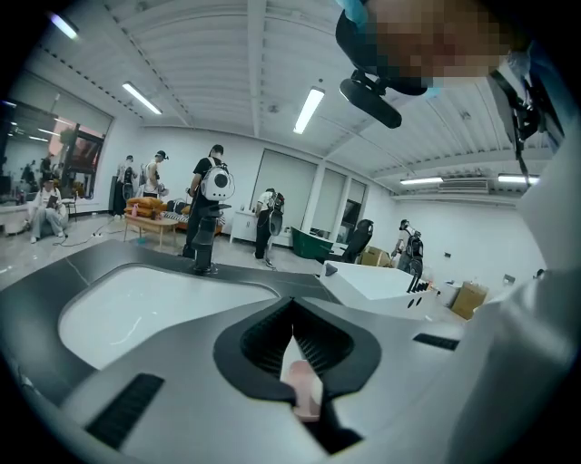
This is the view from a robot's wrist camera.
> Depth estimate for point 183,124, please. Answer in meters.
2.5 m
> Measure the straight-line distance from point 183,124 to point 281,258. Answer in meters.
4.3 m
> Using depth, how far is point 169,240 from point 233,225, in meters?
1.3 m
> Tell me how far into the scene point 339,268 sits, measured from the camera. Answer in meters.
1.3 m
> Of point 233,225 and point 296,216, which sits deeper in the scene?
point 296,216
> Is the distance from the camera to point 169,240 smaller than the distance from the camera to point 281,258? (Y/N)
Y
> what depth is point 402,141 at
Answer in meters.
1.9 m
